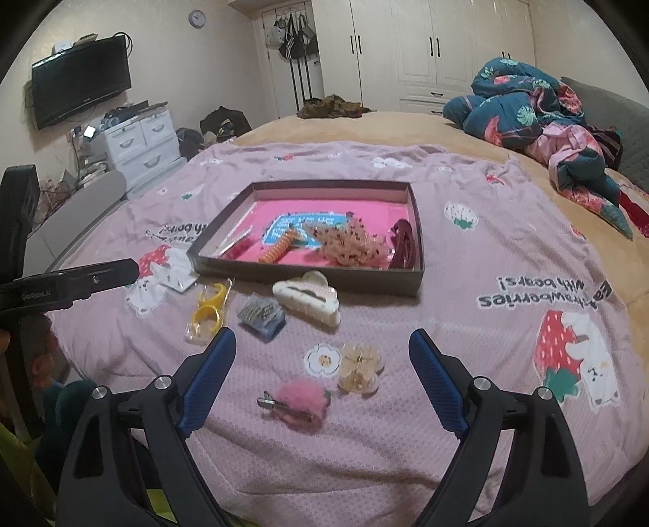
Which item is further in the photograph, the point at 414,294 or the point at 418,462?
the point at 414,294

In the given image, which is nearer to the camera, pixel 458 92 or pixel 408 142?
pixel 408 142

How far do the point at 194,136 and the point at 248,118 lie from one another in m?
1.308

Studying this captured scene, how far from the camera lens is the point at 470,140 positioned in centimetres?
82.1

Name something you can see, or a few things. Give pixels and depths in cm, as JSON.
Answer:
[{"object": "bed", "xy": [405, 129], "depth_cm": 93.3}, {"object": "pink fluffy clip", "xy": [298, 403], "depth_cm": 16.0}, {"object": "shallow box", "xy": [365, 278], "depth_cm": 25.7}, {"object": "pink strawberry-print blanket", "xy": [506, 243], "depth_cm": 29.3}]

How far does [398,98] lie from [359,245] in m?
2.541

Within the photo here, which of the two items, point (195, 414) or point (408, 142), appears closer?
point (195, 414)

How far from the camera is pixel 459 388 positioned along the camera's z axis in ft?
0.222

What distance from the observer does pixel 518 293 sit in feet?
0.751

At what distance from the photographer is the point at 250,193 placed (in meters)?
0.457

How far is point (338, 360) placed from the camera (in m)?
0.216

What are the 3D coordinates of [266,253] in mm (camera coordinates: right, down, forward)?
(-72, -16, 319)

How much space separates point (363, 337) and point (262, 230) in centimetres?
24.5

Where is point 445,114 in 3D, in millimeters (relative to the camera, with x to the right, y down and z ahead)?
(683, -839, 1070)

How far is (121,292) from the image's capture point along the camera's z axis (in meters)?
0.308

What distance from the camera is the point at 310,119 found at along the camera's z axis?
1.291m

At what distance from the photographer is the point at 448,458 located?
0.408 ft

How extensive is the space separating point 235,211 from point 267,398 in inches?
13.23
